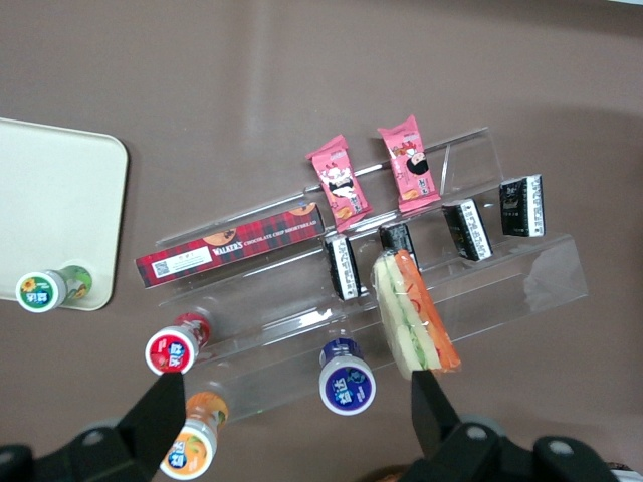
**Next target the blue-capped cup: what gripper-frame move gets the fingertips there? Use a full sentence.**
To touch the blue-capped cup, the robot must shift its gripper 29 mm right, 110 mm down and 209 mm forward.

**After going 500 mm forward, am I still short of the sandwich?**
No

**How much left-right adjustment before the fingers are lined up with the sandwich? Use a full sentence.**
The side-to-side move that centers the gripper on the sandwich is 99 mm right.

